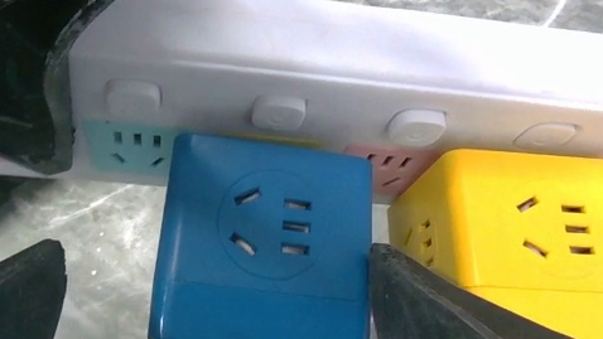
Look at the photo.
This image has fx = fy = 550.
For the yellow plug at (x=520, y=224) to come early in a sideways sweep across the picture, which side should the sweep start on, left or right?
Right.

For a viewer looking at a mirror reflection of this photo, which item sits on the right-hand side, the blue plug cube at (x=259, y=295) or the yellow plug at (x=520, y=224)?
The blue plug cube.

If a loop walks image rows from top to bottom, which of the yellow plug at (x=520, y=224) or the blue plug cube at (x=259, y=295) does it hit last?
The blue plug cube.

